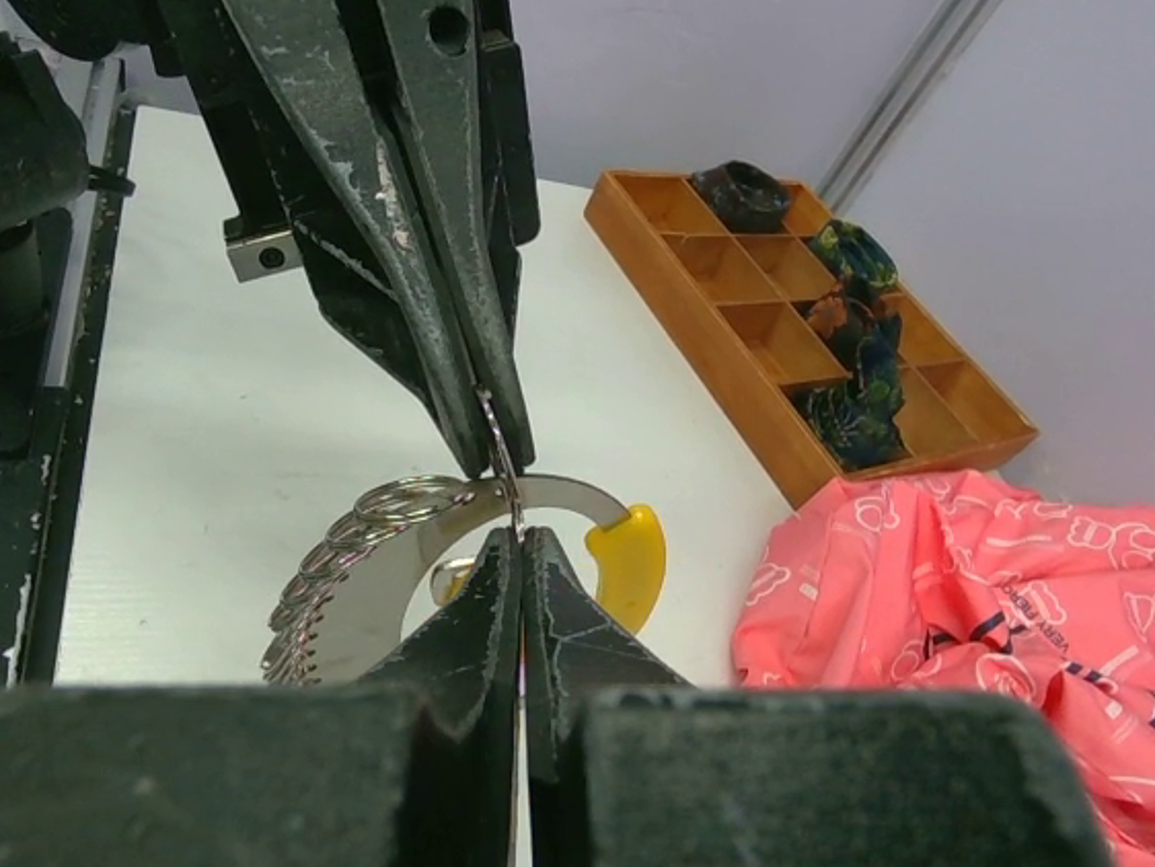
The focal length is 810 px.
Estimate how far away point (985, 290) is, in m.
0.73
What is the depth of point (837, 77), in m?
0.79
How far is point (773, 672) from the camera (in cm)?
44.0
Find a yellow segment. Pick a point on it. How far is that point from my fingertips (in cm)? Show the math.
Where the fingertips would meet: pixel (524, 541), depth ≈ 14.9 cm
Yellow segment: pixel (627, 549), depth ≈ 17.8 cm
Forward = object depth − fingertip depth = 17.8 − 14.9 = 2.9 cm
Right of the fingertips ≈ 2.3 cm
Down from the fingertips ≈ 0.5 cm
Total distance = √(forward² + right² + down²) = √(2.9² + 2.3² + 0.5²) = 3.7 cm
